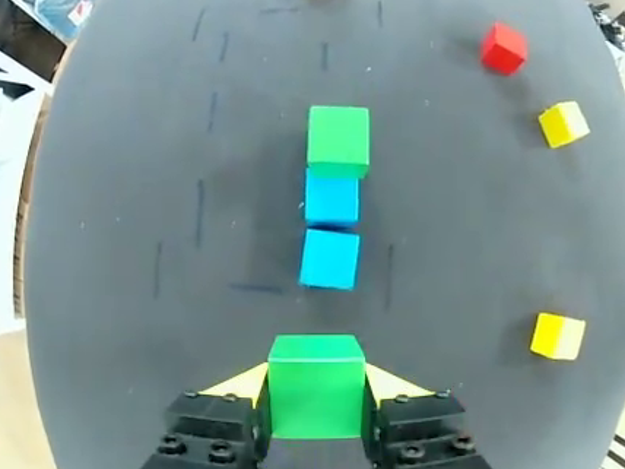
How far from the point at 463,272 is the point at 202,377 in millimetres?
202

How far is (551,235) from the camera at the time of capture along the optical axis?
0.194 m

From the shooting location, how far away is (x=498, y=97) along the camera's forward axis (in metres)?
0.205

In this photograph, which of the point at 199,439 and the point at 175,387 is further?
the point at 175,387

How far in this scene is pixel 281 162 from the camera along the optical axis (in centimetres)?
20.6

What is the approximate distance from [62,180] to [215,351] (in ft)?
0.703

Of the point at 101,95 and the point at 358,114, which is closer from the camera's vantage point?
the point at 358,114

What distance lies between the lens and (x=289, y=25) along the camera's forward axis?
21.7 cm

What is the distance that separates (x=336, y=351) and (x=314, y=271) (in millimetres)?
74

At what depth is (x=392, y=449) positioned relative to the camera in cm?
5.7

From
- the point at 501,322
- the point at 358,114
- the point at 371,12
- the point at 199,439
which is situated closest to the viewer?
the point at 199,439

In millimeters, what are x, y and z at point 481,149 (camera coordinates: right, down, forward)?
(127, -66, 201)

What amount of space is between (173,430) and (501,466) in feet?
0.928

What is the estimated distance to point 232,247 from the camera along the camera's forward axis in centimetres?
20.3

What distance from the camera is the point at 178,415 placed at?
0.064m

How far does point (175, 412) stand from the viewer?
6.5 centimetres

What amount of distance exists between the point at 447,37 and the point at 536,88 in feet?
0.314

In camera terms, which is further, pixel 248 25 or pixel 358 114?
pixel 248 25

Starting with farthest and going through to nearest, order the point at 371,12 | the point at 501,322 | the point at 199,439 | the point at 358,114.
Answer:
the point at 371,12, the point at 501,322, the point at 358,114, the point at 199,439

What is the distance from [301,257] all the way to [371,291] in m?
0.051

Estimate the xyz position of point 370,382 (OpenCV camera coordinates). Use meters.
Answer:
(0.018, 0.046, 0.086)

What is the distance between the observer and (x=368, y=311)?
195 millimetres

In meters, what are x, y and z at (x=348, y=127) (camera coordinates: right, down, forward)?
(0.018, -0.053, 0.145)
